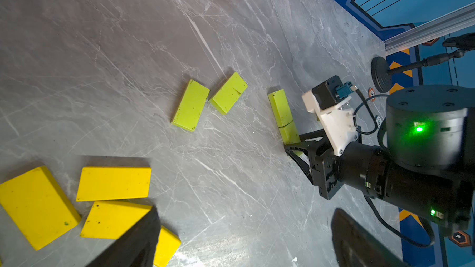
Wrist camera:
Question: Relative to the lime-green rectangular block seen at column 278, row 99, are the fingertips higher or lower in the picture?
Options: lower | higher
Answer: lower

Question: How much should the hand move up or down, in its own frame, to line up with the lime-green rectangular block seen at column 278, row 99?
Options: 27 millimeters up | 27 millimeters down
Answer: 27 millimeters down

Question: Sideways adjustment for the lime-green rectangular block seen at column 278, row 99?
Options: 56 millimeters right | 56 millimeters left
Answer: 56 millimeters right

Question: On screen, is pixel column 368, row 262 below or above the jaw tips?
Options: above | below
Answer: below

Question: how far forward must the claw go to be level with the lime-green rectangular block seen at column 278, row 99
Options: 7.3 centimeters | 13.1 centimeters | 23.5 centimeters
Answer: 23.5 centimeters

